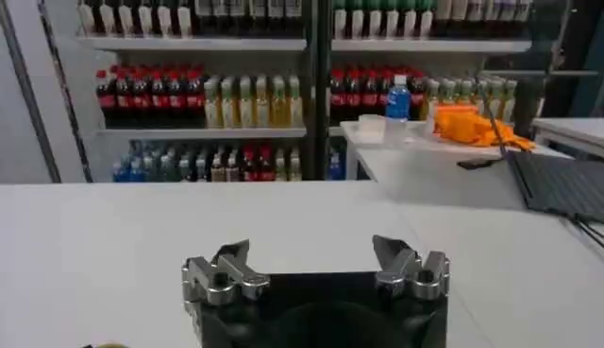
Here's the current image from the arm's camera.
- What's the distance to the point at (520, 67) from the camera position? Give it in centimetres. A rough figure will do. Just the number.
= 144
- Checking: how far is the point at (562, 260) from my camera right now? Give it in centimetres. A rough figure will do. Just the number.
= 44
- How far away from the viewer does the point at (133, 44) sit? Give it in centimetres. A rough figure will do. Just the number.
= 122
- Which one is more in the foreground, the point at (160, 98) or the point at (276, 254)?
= point at (276, 254)
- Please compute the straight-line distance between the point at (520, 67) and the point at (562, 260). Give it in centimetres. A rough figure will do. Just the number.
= 134
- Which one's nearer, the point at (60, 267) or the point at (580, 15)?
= point at (60, 267)
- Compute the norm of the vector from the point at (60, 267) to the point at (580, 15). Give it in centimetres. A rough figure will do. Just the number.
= 294
